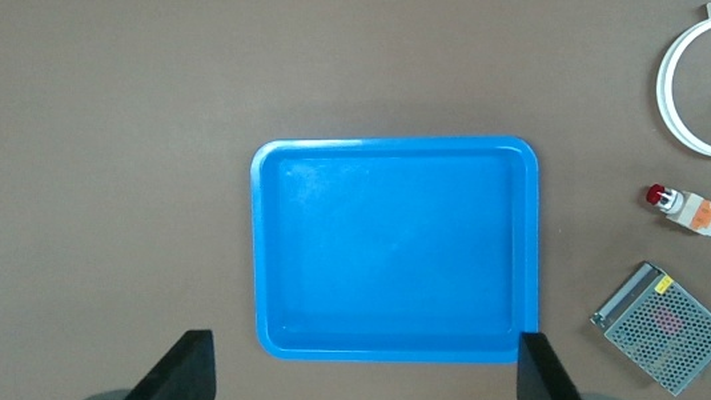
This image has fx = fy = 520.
Prompt: In this image, is the blue tray narrower than 46 cm? Answer yes or no.
Response: Yes

